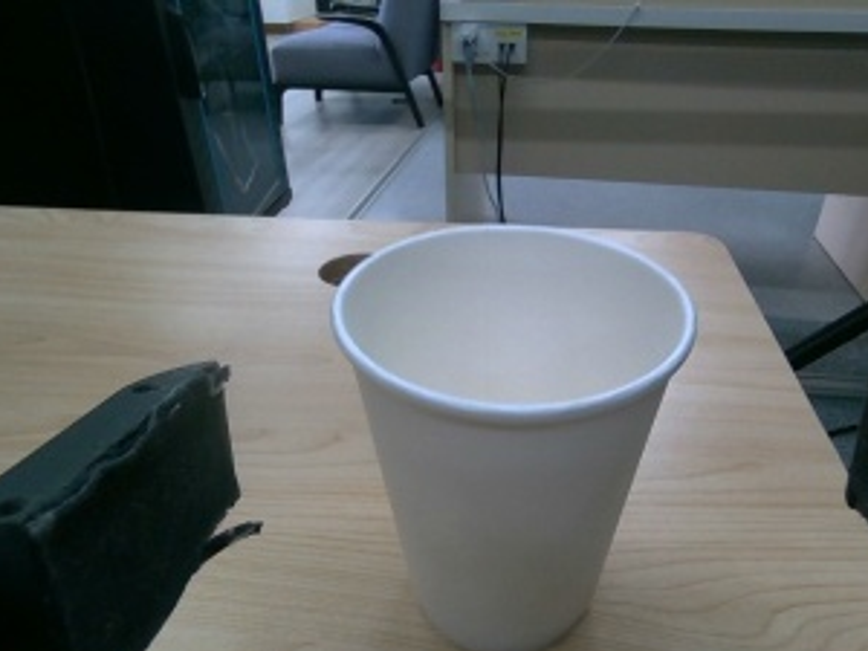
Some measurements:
How big is the single paper cup along its longest side (centimeters)? A rough figure will do.
Probably 11 cm.
